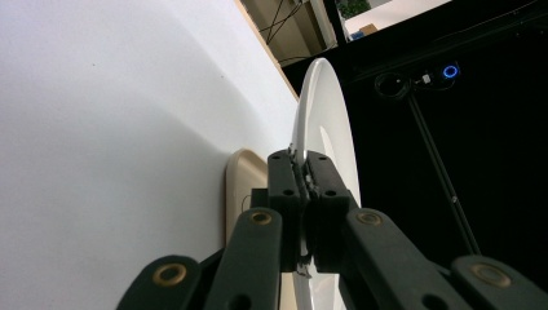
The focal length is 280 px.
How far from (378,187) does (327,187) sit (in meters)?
1.34

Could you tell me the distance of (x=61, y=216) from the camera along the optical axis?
0.11 meters

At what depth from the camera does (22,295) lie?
0.09 m

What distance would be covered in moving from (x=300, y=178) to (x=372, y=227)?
1.58 inches

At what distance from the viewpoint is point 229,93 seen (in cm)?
28.9

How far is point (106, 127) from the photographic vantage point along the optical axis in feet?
0.46

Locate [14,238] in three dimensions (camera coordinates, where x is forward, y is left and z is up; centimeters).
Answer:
(9.5, 8.8, -2.8)

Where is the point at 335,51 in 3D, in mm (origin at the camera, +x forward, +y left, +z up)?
(1299, -284, 484)

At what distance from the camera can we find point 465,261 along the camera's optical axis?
5.7cm

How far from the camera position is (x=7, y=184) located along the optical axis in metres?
0.10

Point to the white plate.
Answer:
(327, 122)

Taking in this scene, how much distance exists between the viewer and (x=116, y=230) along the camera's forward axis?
13.0 centimetres

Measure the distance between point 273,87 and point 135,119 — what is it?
32.0 cm

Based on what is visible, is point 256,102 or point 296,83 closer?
point 256,102

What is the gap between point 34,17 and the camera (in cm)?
12.1

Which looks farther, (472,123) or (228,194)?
(472,123)

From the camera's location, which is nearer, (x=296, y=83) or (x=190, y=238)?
(x=190, y=238)

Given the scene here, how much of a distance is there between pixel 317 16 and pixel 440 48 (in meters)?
0.65
